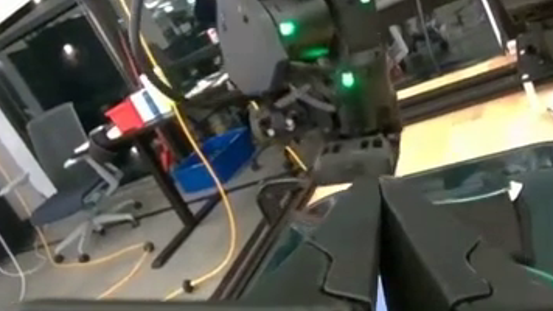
**Question:** distance from camera to point (x=0, y=28), in metres?
**Answer:** 4.27m

**Question:** Which is more close to camera, point (x=521, y=286) or point (x=58, y=78)?
**Answer:** point (x=521, y=286)

**Question:** In terms of depth, which comes first from the camera: point (x=238, y=136) or point (x=30, y=244)?
**Answer:** point (x=238, y=136)

**Question:** camera to point (x=232, y=150) distance pls
Answer in metres.
**Answer:** 3.70m

